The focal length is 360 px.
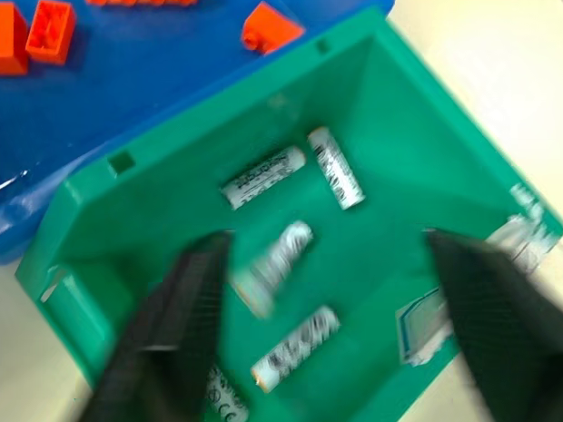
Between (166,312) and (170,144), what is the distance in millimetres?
69

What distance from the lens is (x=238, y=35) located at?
22.3 cm

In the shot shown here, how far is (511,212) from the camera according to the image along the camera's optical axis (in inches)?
5.84

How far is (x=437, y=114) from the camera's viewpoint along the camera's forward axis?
15.4 cm

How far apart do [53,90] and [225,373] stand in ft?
0.56

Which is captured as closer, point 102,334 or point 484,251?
point 484,251

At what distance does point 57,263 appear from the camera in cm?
11.9

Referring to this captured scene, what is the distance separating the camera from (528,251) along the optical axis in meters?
0.13

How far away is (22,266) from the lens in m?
0.12

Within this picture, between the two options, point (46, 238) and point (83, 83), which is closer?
point (46, 238)

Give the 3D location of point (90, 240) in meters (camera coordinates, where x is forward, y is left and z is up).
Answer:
(0.121, 0.066, -0.010)

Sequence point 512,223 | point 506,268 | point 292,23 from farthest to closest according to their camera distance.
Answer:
point 292,23 > point 512,223 > point 506,268

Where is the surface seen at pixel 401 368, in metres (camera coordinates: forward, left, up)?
(0.122, -0.041, -0.054)

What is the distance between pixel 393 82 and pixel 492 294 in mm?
114

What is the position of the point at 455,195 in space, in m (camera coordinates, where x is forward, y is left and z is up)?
(0.168, -0.081, 0.007)

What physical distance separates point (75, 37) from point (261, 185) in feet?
0.43

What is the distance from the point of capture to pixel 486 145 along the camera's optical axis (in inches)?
5.99

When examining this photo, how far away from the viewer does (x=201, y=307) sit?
0.07 meters

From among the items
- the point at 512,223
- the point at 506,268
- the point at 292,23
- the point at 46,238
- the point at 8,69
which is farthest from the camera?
the point at 292,23

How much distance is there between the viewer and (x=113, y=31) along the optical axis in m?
0.20

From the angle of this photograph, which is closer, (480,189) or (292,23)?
(480,189)

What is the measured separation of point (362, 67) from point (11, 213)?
5.85 inches
